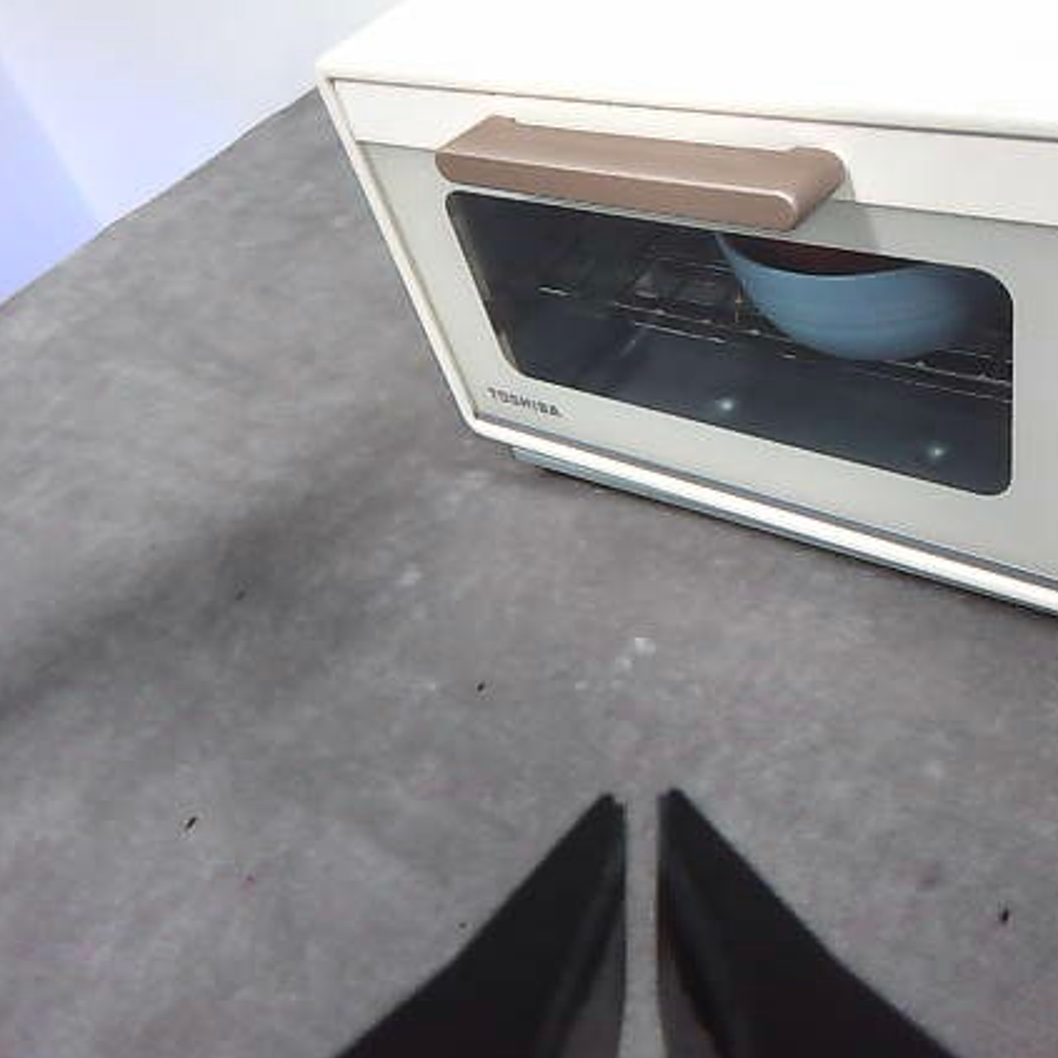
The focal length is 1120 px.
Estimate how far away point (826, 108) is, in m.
0.303
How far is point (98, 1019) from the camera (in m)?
0.391
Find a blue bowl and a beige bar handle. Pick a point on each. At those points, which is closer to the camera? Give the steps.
Blue bowl: pixel (901, 311), depth: about 34.6 cm
Beige bar handle: pixel (746, 186), depth: about 30.3 cm
Compare the depths: 30.3 < 34.6
Answer: beige bar handle
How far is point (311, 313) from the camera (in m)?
0.694
